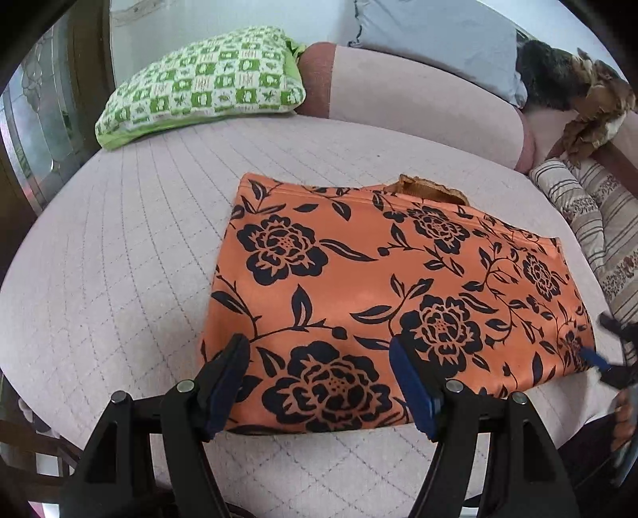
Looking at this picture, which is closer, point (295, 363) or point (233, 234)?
point (295, 363)

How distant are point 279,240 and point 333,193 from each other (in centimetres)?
9.0

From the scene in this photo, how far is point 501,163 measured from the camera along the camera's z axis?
54.7cm

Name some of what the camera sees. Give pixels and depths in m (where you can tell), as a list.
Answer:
- striped cushions (590, 207)
- green-and-white checked pillow (203, 87): 0.351 m
- pale quilted bed cover (119, 247): 0.210 m

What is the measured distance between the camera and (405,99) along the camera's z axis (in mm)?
486

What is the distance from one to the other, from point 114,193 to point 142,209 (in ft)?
0.348

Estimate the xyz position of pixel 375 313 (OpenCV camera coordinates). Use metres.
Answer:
(0.042, 0.030, 0.177)

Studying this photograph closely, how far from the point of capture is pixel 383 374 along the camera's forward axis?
0.469 feet

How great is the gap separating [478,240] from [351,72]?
1.712 feet

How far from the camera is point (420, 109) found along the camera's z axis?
1.626ft

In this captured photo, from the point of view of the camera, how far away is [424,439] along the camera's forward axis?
13.5cm

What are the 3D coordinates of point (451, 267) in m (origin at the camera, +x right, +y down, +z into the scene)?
(0.129, -0.005, 0.214)

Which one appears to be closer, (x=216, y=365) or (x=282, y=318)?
(x=216, y=365)

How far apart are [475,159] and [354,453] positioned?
0.682m

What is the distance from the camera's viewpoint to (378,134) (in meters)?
0.476

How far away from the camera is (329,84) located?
0.479 metres

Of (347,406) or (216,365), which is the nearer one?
(216,365)

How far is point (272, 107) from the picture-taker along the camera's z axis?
0.431 m
